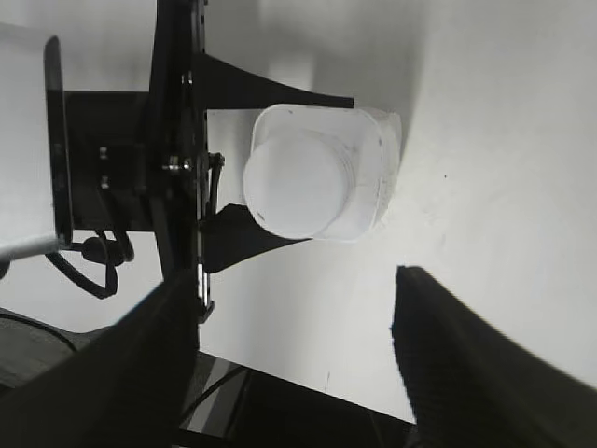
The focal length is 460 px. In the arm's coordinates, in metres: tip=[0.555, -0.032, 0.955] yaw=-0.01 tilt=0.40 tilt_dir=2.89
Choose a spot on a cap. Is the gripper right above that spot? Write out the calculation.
Cap: at (297, 180)
Spot straight below the gripper: (365, 209)
Error right in the picture: about -0.020 m
Error up in the picture: about 0.017 m
Picture right, in the arm's axes = (cos(yaw), sin(yaw)) = (cos(-0.01), sin(-0.01)) = (1.000, -0.010)
Picture up, in the arm's axes = (-sin(yaw), cos(yaw)) = (0.010, 1.000)
Move = error right * picture right + error up * picture up = -0.020 * (1.000, -0.010) + 0.017 * (0.010, 1.000) = (-0.020, 0.017) m
New position = tip + move = (0.555, -0.032) + (-0.020, 0.017) = (0.535, -0.015) m
Distance to move = sqrt((-0.020)^2 + 0.017^2) = 0.026 m
Lined up (within 0.02 m)? 0.026 >= 0.02, so no
